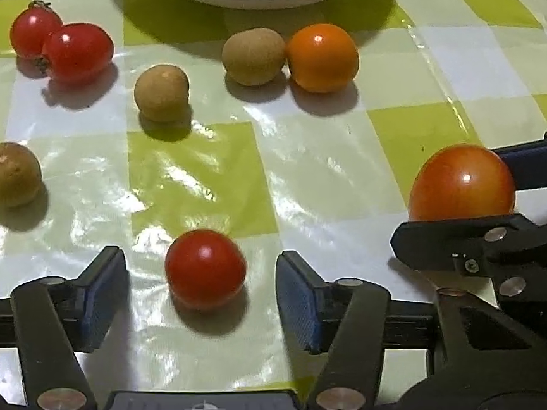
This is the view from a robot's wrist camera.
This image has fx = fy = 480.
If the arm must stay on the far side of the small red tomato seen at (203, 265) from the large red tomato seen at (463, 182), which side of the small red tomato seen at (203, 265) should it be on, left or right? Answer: Left.
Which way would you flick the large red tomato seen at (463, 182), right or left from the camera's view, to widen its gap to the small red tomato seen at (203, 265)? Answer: Right.
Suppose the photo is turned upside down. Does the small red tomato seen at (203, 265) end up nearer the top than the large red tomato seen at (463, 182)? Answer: Yes.
